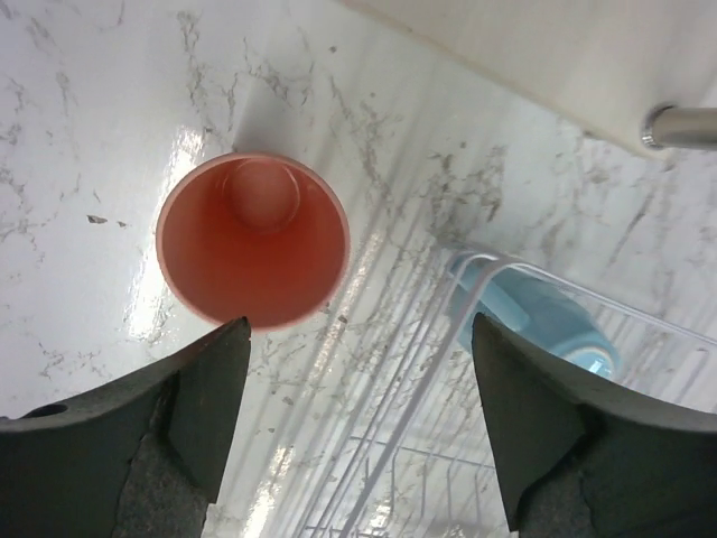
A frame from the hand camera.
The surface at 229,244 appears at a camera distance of 28.2 centimeters.
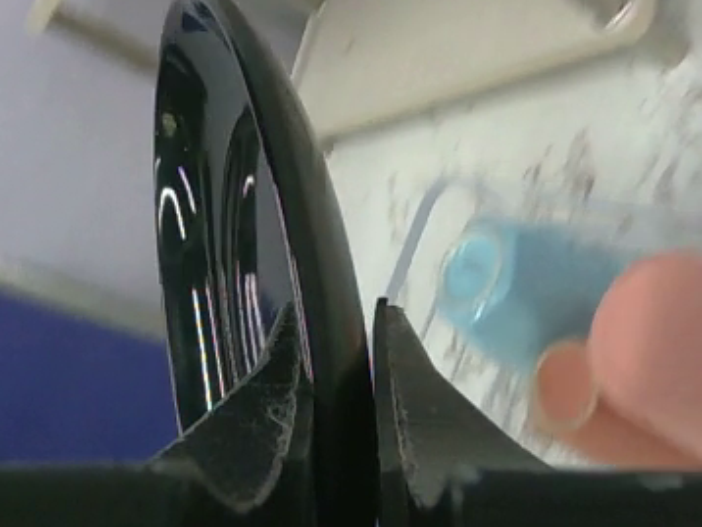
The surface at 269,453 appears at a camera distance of 8.1 centimeters.
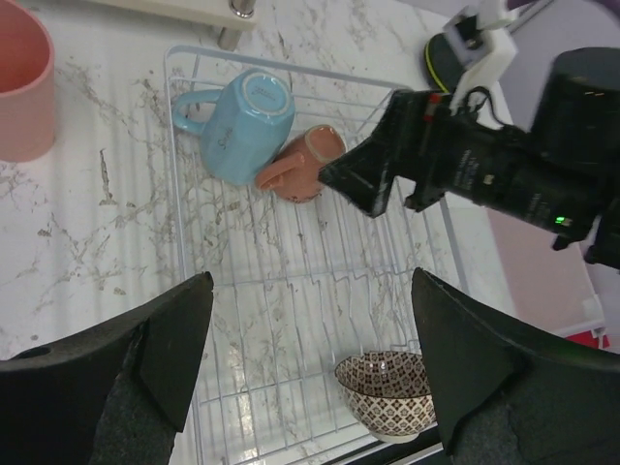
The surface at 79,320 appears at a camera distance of 34.3 centimeters.
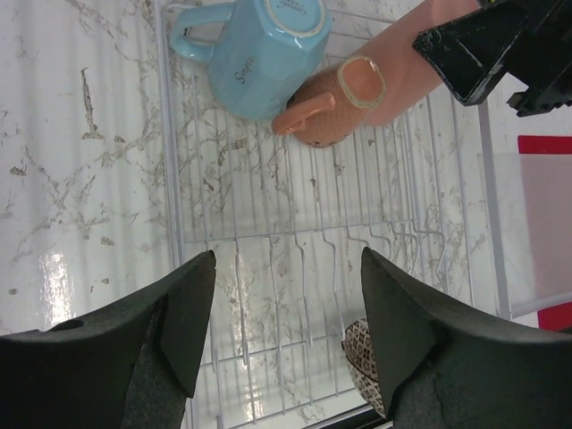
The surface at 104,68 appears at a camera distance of 30.5 centimeters.
